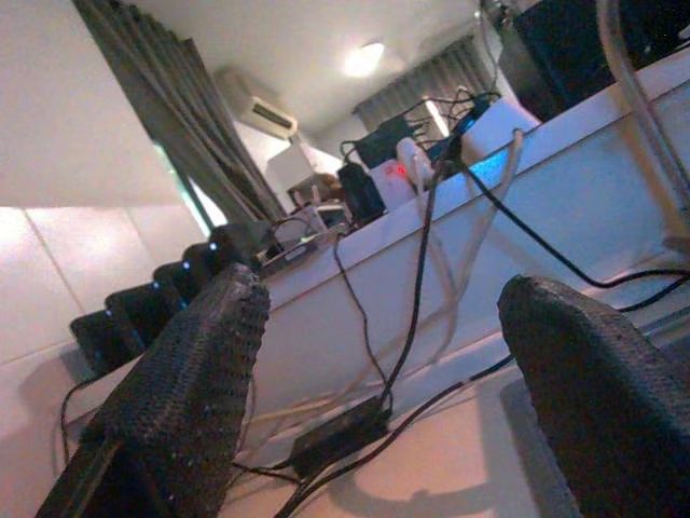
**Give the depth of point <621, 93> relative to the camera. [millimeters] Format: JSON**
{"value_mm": 454}

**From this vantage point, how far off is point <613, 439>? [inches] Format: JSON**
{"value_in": 2.5}

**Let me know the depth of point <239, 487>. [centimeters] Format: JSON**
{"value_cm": 62.0}

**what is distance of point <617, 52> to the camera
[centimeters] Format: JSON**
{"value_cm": 39.8}

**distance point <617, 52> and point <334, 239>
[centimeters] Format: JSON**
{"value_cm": 34.9}

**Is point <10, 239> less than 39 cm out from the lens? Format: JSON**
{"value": false}

